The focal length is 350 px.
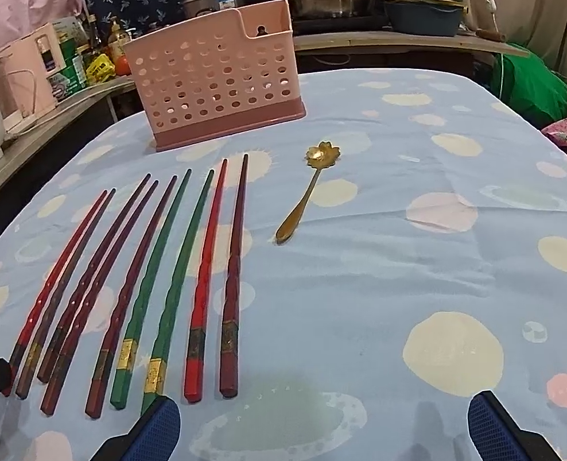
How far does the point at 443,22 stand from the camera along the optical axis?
79.3 cm

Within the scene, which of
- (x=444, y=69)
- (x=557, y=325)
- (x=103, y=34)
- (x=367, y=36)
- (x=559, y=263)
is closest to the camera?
(x=557, y=325)

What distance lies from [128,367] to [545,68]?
52.52 inches

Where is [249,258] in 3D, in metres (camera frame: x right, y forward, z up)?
(-0.021, 0.219, -0.017)

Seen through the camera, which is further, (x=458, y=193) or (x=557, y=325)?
(x=458, y=193)

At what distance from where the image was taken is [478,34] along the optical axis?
88.9 cm

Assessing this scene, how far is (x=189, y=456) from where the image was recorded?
12.5cm

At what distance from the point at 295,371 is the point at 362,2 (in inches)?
43.14

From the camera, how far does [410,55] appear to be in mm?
860

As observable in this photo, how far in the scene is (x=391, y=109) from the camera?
0.39 meters

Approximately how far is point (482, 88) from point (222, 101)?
15.36 inches

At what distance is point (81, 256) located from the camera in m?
0.27

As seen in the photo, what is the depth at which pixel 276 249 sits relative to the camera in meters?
0.22

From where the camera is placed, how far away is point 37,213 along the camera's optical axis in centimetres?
38.1

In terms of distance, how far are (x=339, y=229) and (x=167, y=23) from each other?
1.45 metres

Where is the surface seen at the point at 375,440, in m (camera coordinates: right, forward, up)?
(0.035, 0.117, -0.080)

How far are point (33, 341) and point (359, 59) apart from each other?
948mm

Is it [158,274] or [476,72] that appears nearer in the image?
[158,274]

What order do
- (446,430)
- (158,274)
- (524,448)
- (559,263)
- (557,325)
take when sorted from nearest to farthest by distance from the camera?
(524,448) → (446,430) → (557,325) → (559,263) → (158,274)

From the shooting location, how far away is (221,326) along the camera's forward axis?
176 millimetres

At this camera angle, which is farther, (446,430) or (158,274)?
(158,274)

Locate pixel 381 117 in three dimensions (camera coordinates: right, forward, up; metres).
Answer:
(0.103, 0.367, 0.126)

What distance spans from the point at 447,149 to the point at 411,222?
12.0 centimetres
